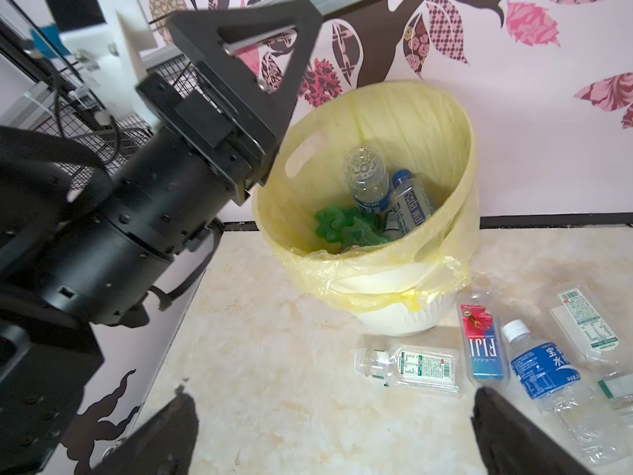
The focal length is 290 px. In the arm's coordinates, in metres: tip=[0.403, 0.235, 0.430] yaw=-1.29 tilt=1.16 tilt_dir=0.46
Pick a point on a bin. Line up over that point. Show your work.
Bin: pixel (397, 317)
Going straight down, the gripper lands at: (442, 459)
Offset right in the picture: about -0.017 m
Offset up in the picture: about 0.153 m
Picture right, in the arm's axes = (cos(yaw), sin(yaw)) = (cos(-1.29), sin(-1.29)) = (0.277, -0.961)
Picture up, in the arm's axes = (-sin(yaw), cos(yaw)) = (0.961, 0.277)
Move = offset right * picture right + offset up * picture up = -0.017 * (0.277, -0.961) + 0.153 * (0.961, 0.277) = (0.142, 0.059) m
New position = tip + move = (0.403, 0.235) + (0.142, 0.059) = (0.545, 0.294) m
Distance to move = sqrt(0.142^2 + 0.059^2) = 0.154 m
Lined up already (within 0.02 m)? 0.154 >= 0.02, so no
